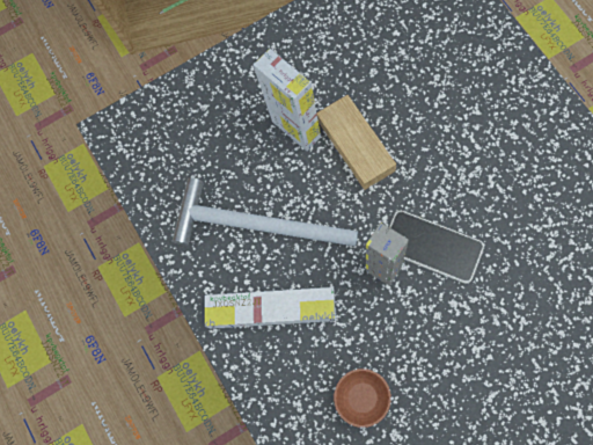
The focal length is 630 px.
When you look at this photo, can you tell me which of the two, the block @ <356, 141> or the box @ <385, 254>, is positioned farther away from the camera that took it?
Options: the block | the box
the block
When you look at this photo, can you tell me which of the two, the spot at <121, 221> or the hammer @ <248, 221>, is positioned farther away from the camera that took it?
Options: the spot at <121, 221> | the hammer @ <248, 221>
the spot at <121, 221>
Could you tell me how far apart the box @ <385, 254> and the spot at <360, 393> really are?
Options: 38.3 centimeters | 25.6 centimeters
25.6 centimeters
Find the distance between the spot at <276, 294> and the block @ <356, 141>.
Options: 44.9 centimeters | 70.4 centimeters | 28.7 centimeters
28.7 centimeters
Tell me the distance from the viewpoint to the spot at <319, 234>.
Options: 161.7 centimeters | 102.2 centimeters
102.2 centimeters
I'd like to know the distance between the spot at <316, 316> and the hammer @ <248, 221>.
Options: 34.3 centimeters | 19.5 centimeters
19.5 centimeters
